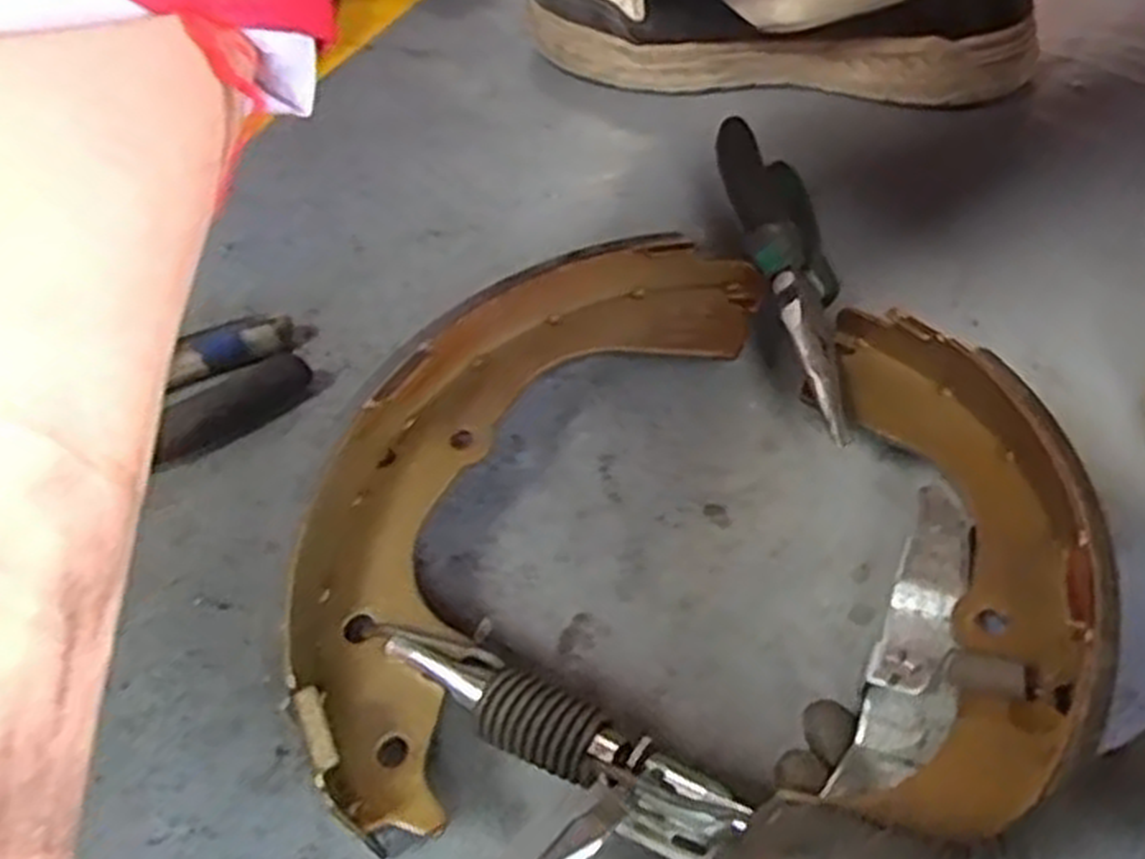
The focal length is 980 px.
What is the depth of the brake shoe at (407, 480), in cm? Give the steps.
Opposite edges: (683, 234), (329, 807)
Real span across the view: about 24.4 cm
Span in the image = sqrt((683 - 329)^2 + (807 - 234)^2) = 674 px
Distance from the camera = focal length * real span / span in the image = 980 * 24.4 / 674 = 35.5 cm
